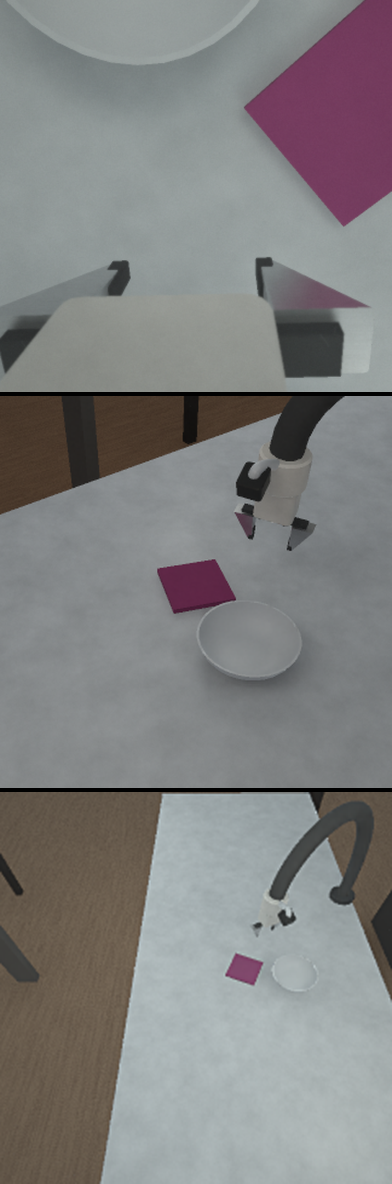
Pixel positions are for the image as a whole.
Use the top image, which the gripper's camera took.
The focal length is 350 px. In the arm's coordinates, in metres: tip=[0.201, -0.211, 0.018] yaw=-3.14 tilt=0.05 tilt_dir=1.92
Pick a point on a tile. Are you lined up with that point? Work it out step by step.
Tile: pixel (364, 108)
Spot straight below the gripper: (203, 200)
Error right in the image ≈ 0.091 m
Error up in the image ≈ 0.055 m
Image right, in the arm's axes = (cos(yaw), sin(yaw)) = (cos(-3.14), sin(-3.14)) = (-1.000, -0.002)
Image up, in the arm's axes = (-sin(yaw), cos(yaw)) = (0.002, -1.000)
Move = error right * image right + error up * image up = 0.091 * (-1.000, -0.002) + 0.055 * (0.002, -1.000) = (-0.091, -0.055) m
Goal = tip + move = (0.201, -0.211) + (-0.091, -0.055) = (0.110, -0.266) m
Distance to move = sqrt((-0.091)^2 + (-0.055)^2) = 0.106 m
Lined up (within 0.02 m)? 0.106 >= 0.02, so no
